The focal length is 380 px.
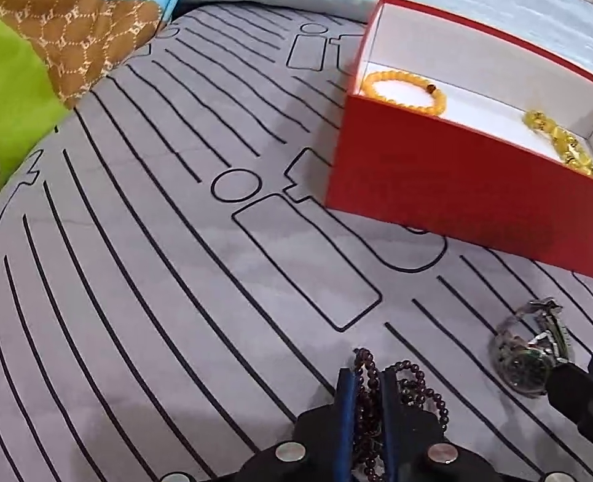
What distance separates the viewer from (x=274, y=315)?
15.2 cm

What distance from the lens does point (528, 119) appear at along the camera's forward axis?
26.6 cm

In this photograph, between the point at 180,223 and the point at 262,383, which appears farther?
the point at 180,223

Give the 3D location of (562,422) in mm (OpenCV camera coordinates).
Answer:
(118, 81, 125)

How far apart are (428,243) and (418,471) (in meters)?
0.129

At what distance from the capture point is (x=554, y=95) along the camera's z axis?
25.9 centimetres

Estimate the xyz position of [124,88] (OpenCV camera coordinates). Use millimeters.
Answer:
(-134, -116, 250)

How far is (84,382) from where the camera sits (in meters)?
0.129

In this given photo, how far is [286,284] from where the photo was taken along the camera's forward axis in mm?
161

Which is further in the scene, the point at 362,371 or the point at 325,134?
the point at 325,134

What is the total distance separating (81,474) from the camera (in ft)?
0.352

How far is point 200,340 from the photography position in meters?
0.144

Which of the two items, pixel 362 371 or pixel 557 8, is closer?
pixel 362 371

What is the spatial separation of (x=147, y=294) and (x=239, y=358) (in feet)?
0.165

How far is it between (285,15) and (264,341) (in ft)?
1.137

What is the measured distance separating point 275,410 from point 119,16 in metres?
0.400

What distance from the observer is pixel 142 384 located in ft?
0.432
